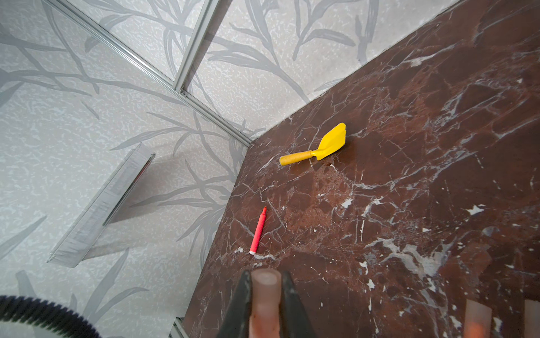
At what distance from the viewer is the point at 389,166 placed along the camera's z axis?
1.022ft

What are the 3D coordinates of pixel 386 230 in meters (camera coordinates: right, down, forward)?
(0.176, 0.079, 0.270)

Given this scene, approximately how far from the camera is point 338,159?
0.41m

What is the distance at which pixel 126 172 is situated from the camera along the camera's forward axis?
0.57 metres

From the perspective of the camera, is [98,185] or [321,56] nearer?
[321,56]

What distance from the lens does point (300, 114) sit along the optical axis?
0.65m

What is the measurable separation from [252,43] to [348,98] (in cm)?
33.2

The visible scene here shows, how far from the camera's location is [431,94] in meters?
0.31

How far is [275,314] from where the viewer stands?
0.07m

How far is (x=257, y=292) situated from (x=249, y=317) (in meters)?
0.01

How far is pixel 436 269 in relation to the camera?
0.695 feet

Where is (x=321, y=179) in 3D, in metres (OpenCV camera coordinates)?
(0.130, 0.018, 0.425)

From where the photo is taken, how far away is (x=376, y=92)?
0.42 meters

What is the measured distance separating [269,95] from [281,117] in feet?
0.33

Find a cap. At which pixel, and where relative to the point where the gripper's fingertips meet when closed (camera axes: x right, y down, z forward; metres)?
(266,301), offset (0.002, -0.004, -0.022)

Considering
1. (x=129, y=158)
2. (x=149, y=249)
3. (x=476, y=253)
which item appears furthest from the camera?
(x=149, y=249)

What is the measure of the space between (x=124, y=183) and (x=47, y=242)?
0.810 ft

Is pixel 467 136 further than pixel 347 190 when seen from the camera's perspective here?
No
